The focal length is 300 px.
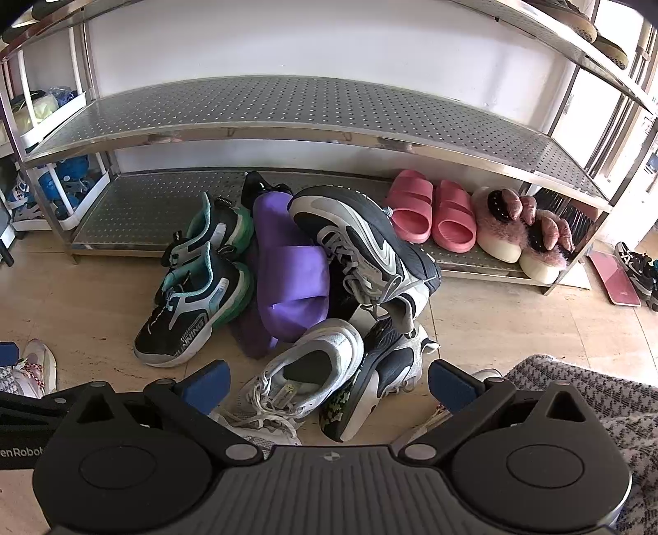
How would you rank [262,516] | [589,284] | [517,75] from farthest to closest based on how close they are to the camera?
[589,284]
[517,75]
[262,516]

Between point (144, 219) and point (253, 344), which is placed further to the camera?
point (144, 219)

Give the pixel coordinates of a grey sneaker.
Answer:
[305, 371]

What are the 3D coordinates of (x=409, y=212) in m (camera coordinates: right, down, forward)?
(0.164, -0.153, 0.621)

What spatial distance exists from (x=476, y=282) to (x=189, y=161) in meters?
0.783

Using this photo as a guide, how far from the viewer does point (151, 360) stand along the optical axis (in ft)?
1.419

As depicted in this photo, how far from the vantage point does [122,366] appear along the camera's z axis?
1.457 feet

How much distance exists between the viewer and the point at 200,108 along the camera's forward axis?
1.339 ft

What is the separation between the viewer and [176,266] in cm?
44.0

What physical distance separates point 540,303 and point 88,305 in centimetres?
106.0

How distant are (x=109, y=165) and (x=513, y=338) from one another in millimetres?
1114

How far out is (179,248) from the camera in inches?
16.83

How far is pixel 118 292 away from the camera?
535 millimetres

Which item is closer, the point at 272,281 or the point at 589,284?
the point at 272,281

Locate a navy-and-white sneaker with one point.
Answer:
[365,242]

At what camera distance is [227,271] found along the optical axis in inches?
16.73

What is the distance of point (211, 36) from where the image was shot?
1.487 feet

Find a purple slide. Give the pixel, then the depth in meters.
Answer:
[292,271], 0.402 meters

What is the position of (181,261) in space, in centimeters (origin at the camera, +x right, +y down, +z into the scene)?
(-23.5, -3.7, 43.8)

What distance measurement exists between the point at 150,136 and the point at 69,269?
1.529 feet
